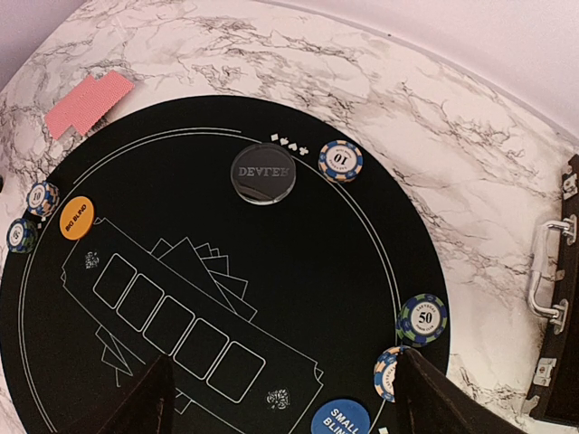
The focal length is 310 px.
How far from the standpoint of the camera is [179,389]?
0.752 ft

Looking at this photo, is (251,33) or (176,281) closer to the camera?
(176,281)

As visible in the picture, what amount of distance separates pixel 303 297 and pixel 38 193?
1.014 feet

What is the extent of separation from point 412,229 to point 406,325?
89 mm

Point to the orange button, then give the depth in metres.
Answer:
(77,217), 0.283 metres

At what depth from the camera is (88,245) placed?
0.28 meters

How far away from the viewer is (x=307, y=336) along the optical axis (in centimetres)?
24.1

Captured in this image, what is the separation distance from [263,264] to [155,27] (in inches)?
15.46

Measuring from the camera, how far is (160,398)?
0.08 meters

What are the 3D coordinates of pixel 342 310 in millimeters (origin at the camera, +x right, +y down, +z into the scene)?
(50, 79, 246)

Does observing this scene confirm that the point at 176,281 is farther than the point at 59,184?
No

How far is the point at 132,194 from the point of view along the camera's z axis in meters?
0.29

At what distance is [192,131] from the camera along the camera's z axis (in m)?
0.31

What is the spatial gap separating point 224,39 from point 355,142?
0.749 feet

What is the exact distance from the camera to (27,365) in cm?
23.4

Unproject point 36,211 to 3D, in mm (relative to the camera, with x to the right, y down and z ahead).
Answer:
(-273, -4, 273)

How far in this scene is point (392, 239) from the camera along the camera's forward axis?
26.4cm

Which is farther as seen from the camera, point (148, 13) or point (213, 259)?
point (148, 13)
